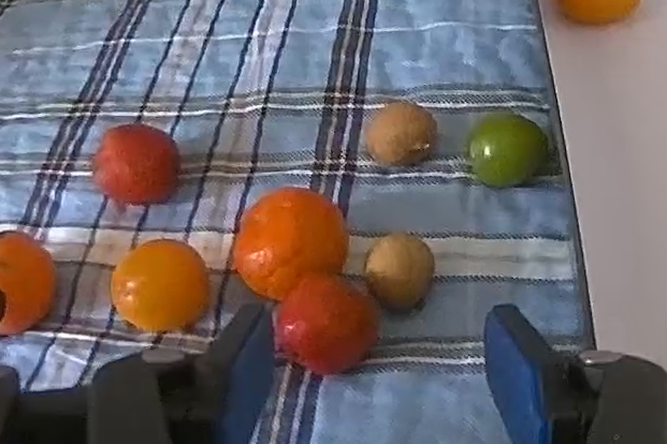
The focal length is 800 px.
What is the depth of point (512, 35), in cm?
35.0
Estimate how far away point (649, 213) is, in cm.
26.4
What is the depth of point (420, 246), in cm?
25.6
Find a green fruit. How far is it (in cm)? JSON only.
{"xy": [505, 149], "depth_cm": 27.8}
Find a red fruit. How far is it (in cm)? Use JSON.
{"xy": [325, 323], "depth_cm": 22.9}
